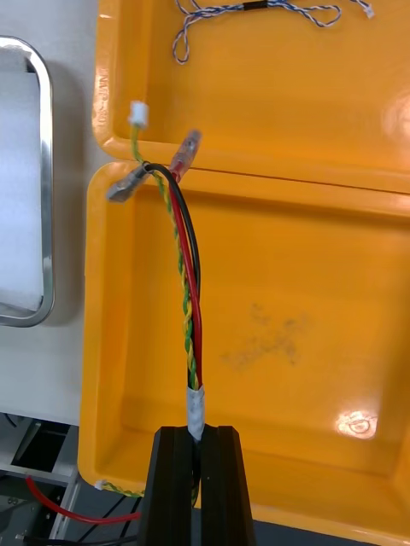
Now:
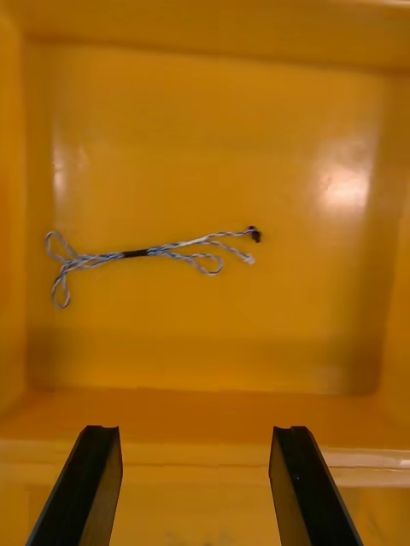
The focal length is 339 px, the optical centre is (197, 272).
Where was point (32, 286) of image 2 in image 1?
[156, 40]
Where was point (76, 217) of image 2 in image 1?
out of view
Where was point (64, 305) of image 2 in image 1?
[183, 60]
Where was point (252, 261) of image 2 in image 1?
[371, 13]
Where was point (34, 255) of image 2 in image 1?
[161, 7]
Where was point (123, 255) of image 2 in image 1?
[243, 6]
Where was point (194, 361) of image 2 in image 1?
[299, 124]
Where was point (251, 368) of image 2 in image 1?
[355, 135]
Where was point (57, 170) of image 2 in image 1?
out of view
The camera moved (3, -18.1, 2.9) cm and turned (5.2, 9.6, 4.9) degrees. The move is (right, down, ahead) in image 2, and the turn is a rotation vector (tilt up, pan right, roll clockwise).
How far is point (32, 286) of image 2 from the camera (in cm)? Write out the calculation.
In image 1: (156, 40)
Lens distortion: too large to triangulate
Estimated depth: about 26.6 cm
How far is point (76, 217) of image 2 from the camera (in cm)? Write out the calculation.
In image 1: out of view, so can't triangulate
Estimated depth: about 26.0 cm
